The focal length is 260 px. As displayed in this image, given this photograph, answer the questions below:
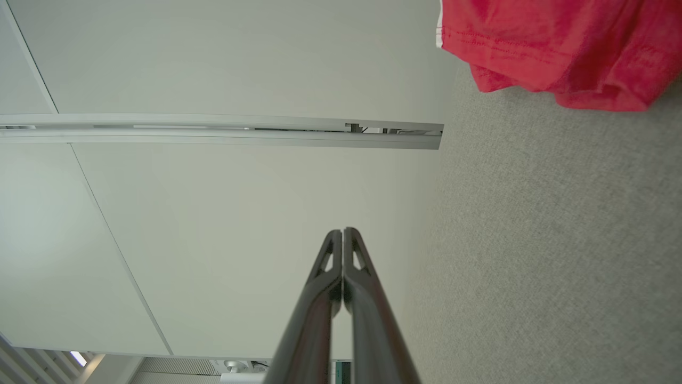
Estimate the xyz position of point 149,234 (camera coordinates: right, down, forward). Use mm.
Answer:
(-605, 68, 811)

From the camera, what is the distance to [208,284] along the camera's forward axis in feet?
2.95

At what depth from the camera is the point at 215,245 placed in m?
0.84

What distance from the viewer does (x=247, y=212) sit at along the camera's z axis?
79.0cm

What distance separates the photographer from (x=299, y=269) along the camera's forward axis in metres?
0.88

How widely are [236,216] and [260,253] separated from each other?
0.479 ft

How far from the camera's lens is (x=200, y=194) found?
0.76 meters

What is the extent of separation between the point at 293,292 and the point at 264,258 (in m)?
0.17

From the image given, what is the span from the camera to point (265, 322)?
97.3 cm

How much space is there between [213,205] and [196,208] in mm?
56

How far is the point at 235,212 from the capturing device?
790mm

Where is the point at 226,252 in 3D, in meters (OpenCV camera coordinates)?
(-0.374, 0.126, 0.847)

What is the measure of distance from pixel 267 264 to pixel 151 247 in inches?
14.64

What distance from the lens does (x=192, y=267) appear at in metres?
0.87

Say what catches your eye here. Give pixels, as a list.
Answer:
- red garment (559, 47)
